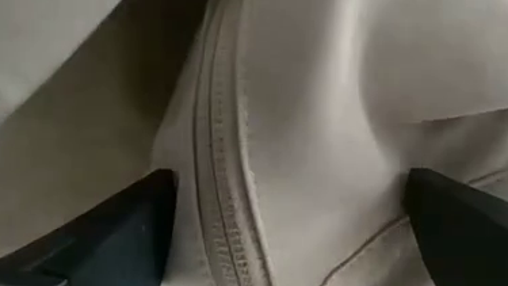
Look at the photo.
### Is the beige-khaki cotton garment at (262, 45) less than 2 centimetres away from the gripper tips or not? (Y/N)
N

